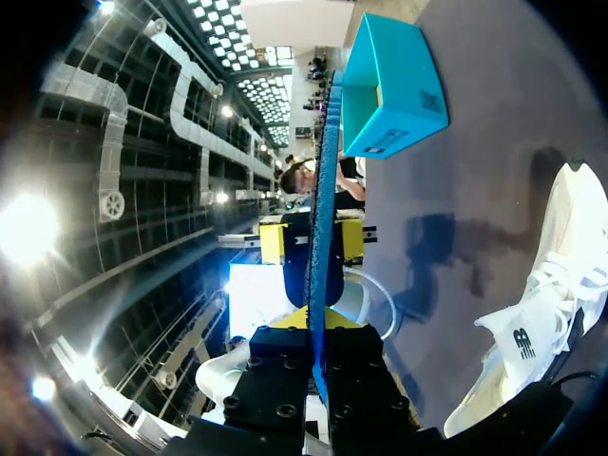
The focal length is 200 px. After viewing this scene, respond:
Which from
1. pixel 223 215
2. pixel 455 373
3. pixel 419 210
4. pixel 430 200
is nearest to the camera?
pixel 455 373

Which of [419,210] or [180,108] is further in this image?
[180,108]

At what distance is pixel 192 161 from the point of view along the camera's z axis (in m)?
5.22

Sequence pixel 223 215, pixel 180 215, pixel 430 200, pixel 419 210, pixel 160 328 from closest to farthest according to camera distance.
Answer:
pixel 430 200, pixel 419 210, pixel 160 328, pixel 180 215, pixel 223 215

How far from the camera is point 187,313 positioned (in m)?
4.90

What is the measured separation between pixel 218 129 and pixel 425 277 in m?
7.88

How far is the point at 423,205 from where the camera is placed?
0.41m

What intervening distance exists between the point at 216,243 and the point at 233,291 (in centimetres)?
531.1

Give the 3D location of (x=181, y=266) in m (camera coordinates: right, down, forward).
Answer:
(-3.827, 0.932, 4.674)

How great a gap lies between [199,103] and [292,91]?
342.9 centimetres

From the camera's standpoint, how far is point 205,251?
585.1 centimetres

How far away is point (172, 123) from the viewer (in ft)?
11.92

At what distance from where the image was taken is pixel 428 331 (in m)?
0.35

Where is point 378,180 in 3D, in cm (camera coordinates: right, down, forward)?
(22.5, -19.3, 69.2)

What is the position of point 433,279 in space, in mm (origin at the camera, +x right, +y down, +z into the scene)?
(245, 97, 362)

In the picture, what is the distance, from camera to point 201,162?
5.43 meters

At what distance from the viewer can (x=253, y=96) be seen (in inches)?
253.44

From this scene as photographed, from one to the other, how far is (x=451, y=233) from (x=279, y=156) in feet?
27.53

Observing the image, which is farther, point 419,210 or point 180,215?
point 180,215

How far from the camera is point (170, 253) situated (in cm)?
467.1

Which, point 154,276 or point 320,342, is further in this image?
point 154,276

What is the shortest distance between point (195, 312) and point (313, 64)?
9536mm

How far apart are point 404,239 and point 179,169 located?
20.914 feet
